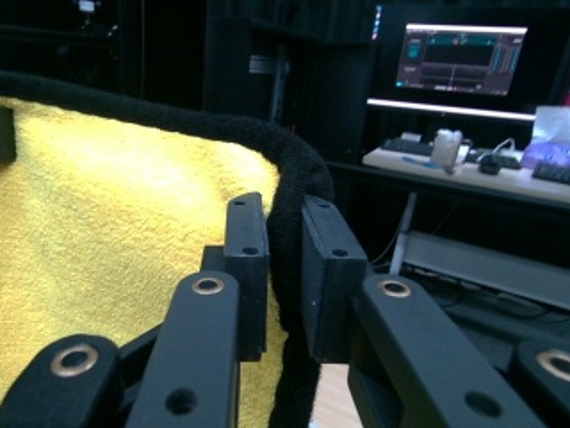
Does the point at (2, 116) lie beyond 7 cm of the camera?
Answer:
yes
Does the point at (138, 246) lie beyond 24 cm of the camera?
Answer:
no
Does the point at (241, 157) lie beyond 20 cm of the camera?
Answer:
no
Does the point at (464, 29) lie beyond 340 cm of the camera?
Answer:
no
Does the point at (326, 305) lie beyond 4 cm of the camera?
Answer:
yes
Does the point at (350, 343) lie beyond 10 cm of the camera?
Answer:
no
